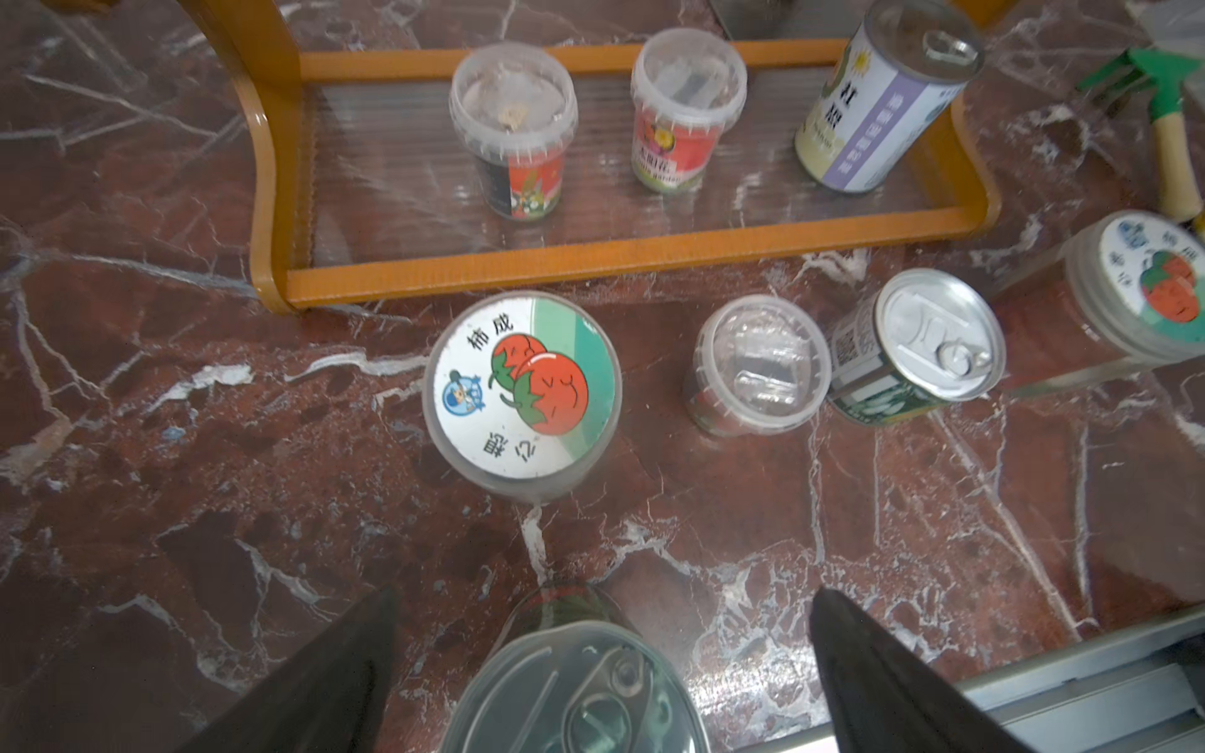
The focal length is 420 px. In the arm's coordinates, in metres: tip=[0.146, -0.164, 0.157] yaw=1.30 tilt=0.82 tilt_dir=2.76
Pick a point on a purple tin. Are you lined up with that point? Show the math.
Purple tin: pixel (874, 105)
Going straight down, the gripper lands at: (566, 568)
Error right in the picture ≈ 0.180 m
Error up in the picture ≈ 0.252 m
Picture right, in the arm's axes = (cos(yaw), sin(yaw)) = (cos(1.30), sin(1.30)) = (0.267, 0.964)
Picture up, in the arm's axes = (-sin(yaw), cos(yaw)) = (-0.964, 0.267)
Move = error right × picture right + error up × picture up = 0.180 × (0.267, 0.964) + 0.252 × (-0.964, 0.267) = (-0.195, 0.241) m
Goal = tip + move = (0.146, -0.164) + (-0.195, 0.241) = (-0.049, 0.077) m
Length of the move = √((-0.195)² + 0.241²) = 0.310 m
Lined up (within 0.02 m)? 0.310 ≥ 0.02, so no
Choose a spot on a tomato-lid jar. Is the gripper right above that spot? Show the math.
Tomato-lid jar: pixel (521, 385)
Going straight down, the gripper lands at: (566, 568)
Error right in the picture ≈ -0.025 m
Error up in the picture ≈ 0.071 m
Picture right, in the arm's axes = (cos(yaw), sin(yaw)) = (cos(1.30), sin(1.30)) = (0.267, 0.964)
Picture up, in the arm's axes = (-sin(yaw), cos(yaw)) = (-0.964, 0.267)
Move = error right × picture right + error up × picture up = -0.025 × (0.267, 0.964) + 0.071 × (-0.964, 0.267) = (-0.075, -0.005) m
Goal = tip + move = (0.146, -0.164) + (-0.075, -0.005) = (0.071, -0.169) m
Length of the move = √((-0.075)² + (-0.005)²) = 0.075 m
Lined up (within 0.02 m)? 0.075 ≥ 0.02, so no
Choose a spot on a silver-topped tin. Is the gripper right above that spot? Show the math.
Silver-topped tin: pixel (926, 338)
Going straight down, the gripper lands at: (566, 568)
Error right in the picture ≈ 0.196 m
Error up in the picture ≈ 0.114 m
Picture right, in the arm's axes = (cos(yaw), sin(yaw)) = (cos(1.30), sin(1.30)) = (0.267, 0.964)
Picture up, in the arm's axes = (-sin(yaw), cos(yaw)) = (-0.964, 0.267)
Move = error right × picture right + error up × picture up = 0.196 × (0.267, 0.964) + 0.114 × (-0.964, 0.267) = (-0.058, 0.219) m
Goal = tip + move = (0.146, -0.164) + (-0.058, 0.219) = (0.088, 0.055) m
Length of the move = √((-0.058)² + 0.219²) = 0.227 m
Lined up (within 0.02 m)? 0.227 ≥ 0.02, so no
